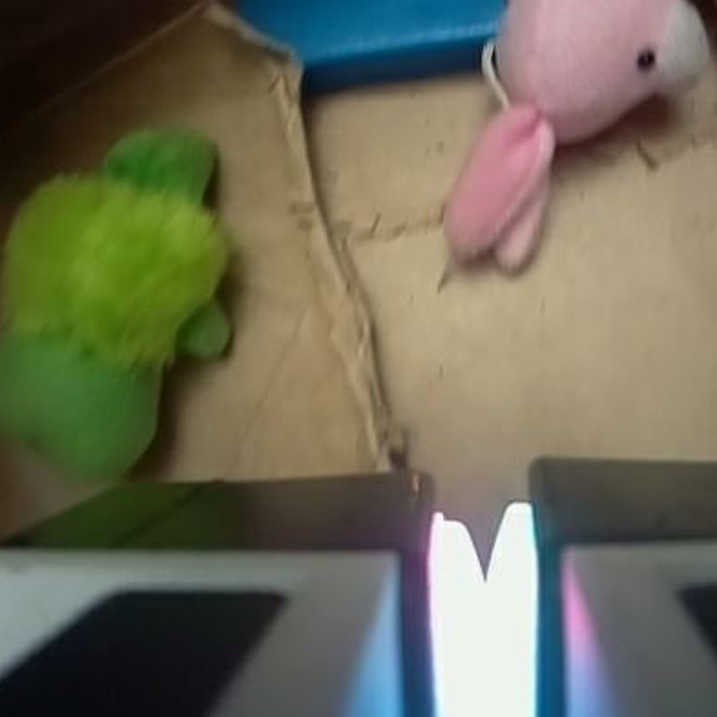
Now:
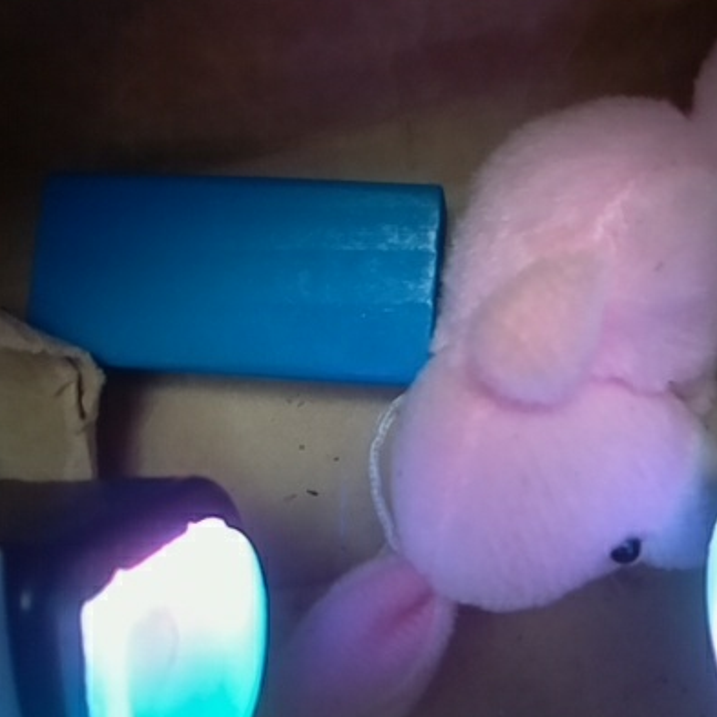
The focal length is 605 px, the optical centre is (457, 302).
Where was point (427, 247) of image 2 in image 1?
out of view
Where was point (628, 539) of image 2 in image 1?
[646, 48]
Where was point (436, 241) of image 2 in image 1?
out of view
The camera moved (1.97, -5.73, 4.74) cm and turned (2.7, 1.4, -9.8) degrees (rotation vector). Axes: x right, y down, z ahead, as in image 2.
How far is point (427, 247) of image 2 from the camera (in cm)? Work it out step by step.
In image 1: out of view, so can't triangulate
Depth by eye: about 7.9 cm
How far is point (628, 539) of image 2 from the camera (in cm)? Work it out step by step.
In image 1: (646, 48)
Lens distortion: small
Without the rotation = (646, 48) rotated by (-2.7, -1.4, 9.8) degrees = (664, 116)
Parallax in y = 116 - 539 = -423 px
Pixels from centre = 116 - 302 = -186 px
Depth = (focal length * move down - pixels from centre * move ahead) / parallax = (605 * (-5.73) - (-186) * 4.74) / (-423) = (-3466.65 - (-881.64)) / (-423) = -2585.01 / (-423) = 6.1 cm
